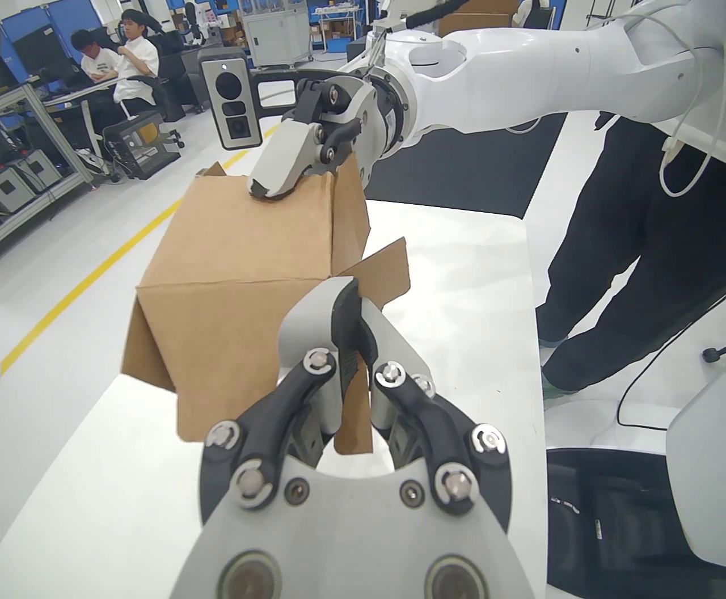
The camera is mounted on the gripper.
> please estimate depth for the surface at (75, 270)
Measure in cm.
161.2 centimetres
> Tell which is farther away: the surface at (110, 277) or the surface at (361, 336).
the surface at (110, 277)
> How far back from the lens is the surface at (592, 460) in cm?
59.2 centimetres
